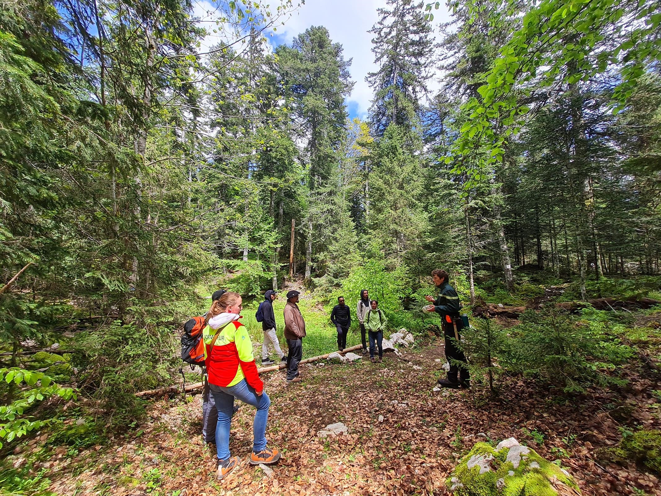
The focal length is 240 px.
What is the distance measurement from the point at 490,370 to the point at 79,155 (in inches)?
281

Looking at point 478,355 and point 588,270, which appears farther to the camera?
point 588,270

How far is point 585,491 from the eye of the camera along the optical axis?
83.8 inches

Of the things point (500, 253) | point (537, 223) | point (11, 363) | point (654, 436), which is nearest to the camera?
point (654, 436)

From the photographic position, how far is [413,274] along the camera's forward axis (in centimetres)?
1260

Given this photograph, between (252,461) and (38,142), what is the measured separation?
15.9 feet

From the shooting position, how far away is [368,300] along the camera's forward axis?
8.13 metres

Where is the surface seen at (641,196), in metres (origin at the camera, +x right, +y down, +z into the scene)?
(11.79, -1.97, 9.30)

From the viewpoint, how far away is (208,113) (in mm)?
6027

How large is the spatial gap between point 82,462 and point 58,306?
208cm

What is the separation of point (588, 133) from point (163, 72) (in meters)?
16.8

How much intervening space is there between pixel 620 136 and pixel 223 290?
1642 centimetres

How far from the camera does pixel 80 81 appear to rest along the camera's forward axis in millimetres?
3941

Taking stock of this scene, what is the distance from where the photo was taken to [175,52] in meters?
6.21

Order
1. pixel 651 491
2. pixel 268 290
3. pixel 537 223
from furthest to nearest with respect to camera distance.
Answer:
pixel 537 223 > pixel 268 290 > pixel 651 491

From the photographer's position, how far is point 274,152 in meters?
10.4

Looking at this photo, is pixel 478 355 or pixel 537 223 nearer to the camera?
pixel 478 355

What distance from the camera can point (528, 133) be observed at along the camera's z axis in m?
13.3

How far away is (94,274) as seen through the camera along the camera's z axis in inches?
148

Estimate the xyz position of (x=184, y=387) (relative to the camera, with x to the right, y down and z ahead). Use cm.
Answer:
(-299, 286, 502)

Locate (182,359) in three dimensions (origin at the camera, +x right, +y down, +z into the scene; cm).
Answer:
(-223, 169, 371)

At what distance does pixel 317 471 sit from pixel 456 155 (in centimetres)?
493

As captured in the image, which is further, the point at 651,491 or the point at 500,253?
the point at 500,253
